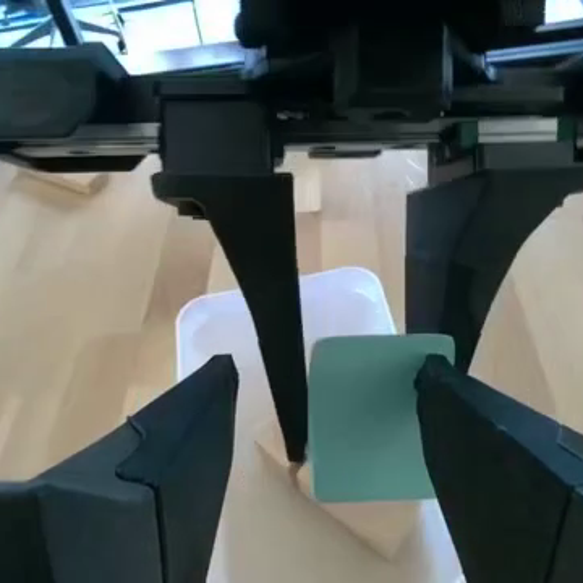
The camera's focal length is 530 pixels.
Query: What would it take, sideways and vertically, for the arm to point at the mint green block near (x=365, y=436)?
Result: Right by 11 millimeters / down by 17 millimeters.
Query: how about the tan block near (x=379, y=523), up or down from the tool axis in the gripper cam?
Result: Down.
Query: how far left or right do the fingers have to go to be in line with the tan block near (x=379, y=523)
Result: Right by 44 millimeters.
Query: Estimate depth: the mint green block near (x=365, y=436).
Result: 122 millimeters.
